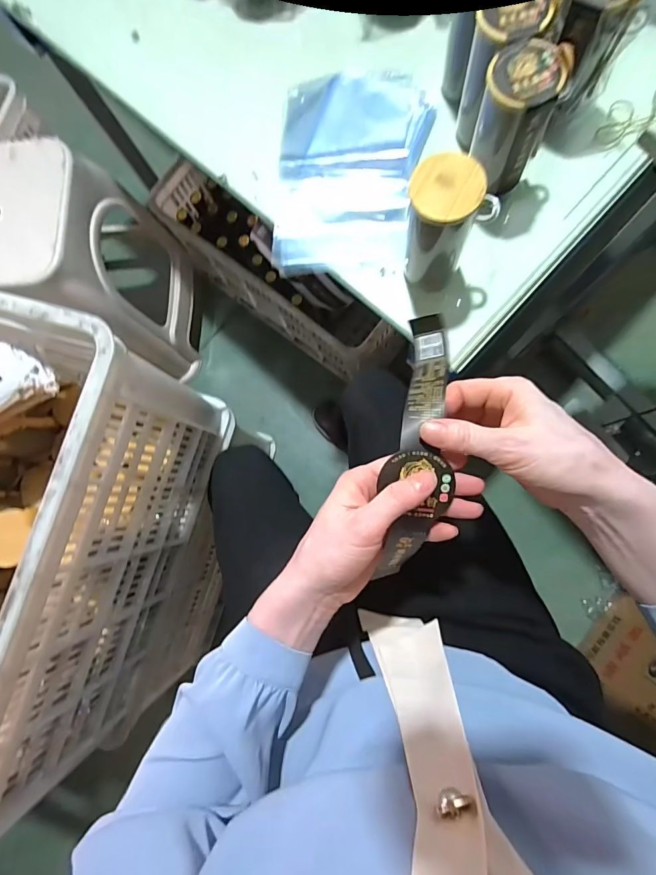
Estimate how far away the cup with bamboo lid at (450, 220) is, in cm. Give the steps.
Opposite edges: (447, 151), (439, 290)
True size: about 14.3 cm
Size in pixels = sqrt((447 - 439)^2 + (290 - 151)^2) = 139 px
Focal length: about 420 px
Depth = focal length * true size / size in pixels = 420 * 14.3 / 139 = 43.2 cm
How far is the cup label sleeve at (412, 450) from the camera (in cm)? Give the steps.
Opposite edges: (414, 319), (399, 570)
True size: about 20.7 cm
Size in pixels = sqrt((414 - 399)^2 + (570 - 319)^2) = 251 px
Depth = focal length * true size / size in pixels = 420 * 20.7 / 251 = 34.6 cm
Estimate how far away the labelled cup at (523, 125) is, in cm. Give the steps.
Opposite edges: (553, 43), (487, 191)
True size: about 16.9 cm
Size in pixels = sqrt((553 - 487)^2 + (191 - 43)^2) = 162 px
Depth = focal length * true size / size in pixels = 420 * 16.9 / 162 = 43.8 cm
